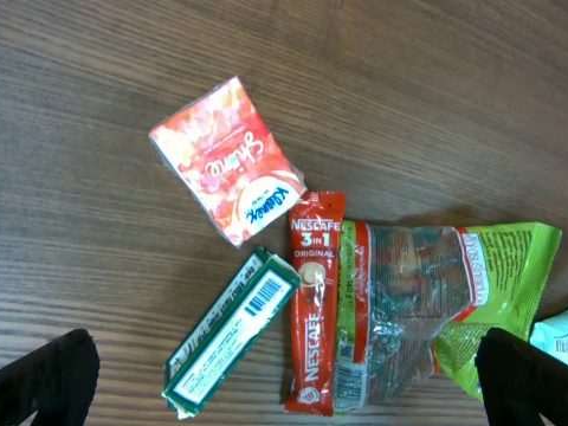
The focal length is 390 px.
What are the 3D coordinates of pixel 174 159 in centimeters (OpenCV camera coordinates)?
(-5.3, -2.6, 18.7)

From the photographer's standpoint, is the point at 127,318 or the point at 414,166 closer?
the point at 127,318

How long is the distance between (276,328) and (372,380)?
7.4 cm

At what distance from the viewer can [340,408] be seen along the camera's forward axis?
0.264m

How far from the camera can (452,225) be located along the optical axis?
28.7 centimetres

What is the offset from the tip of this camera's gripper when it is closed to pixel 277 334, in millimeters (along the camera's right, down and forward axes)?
(-5, 47, 161)

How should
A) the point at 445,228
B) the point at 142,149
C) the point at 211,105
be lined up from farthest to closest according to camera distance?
1. the point at 445,228
2. the point at 142,149
3. the point at 211,105

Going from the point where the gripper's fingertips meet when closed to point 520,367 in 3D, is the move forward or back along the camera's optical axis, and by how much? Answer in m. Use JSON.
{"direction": "back", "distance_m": 0.018}

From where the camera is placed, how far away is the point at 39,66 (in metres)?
0.186

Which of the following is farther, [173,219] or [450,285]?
[450,285]

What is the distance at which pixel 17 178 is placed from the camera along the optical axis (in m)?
0.192

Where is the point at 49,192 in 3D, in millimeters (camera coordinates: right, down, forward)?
(-120, -11, 197)

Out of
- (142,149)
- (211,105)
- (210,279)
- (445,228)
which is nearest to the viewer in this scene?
(211,105)

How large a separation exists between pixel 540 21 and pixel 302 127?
0.663 feet

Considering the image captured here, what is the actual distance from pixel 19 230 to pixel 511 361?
21.8 cm

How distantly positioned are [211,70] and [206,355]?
15.6 cm

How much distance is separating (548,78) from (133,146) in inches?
11.93

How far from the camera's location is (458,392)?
32.3 centimetres

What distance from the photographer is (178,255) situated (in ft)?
0.737

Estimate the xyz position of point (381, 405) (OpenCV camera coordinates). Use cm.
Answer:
(7.7, 15.1, 29.8)

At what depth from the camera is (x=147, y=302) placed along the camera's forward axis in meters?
0.224

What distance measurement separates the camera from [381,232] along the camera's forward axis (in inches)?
9.72

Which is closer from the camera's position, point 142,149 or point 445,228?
point 142,149

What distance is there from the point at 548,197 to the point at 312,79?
22.8 centimetres

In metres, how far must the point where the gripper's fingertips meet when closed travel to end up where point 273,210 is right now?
0.118

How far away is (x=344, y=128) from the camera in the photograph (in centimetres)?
24.3

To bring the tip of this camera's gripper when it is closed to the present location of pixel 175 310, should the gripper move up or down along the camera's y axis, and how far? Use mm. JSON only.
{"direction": "down", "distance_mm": 24}
